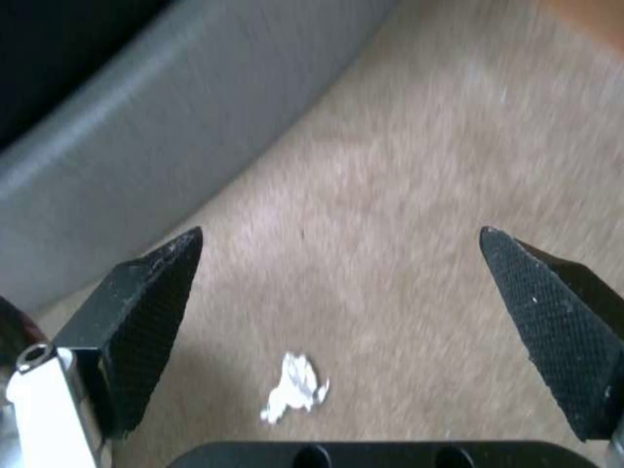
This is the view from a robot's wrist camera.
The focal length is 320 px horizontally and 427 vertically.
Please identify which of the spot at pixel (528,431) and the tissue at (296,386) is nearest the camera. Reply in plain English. Of the spot at pixel (528,431) and the tissue at (296,386), the shallower in depth is the spot at pixel (528,431).
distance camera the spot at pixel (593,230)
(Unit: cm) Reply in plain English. Measured from the camera, the spot at pixel (593,230) is 31.7 cm away.
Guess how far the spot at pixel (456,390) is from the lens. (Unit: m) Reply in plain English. Measured from the camera, the spot at pixel (456,390) is 0.317 m away.
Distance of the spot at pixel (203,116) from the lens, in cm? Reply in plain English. The spot at pixel (203,116) is at a depth of 36.7 cm.
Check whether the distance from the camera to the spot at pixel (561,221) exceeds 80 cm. no
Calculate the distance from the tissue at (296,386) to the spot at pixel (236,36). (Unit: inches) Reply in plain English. The spot at pixel (236,36) lies at a distance from the tissue at (296,386) of about 11.9 in.
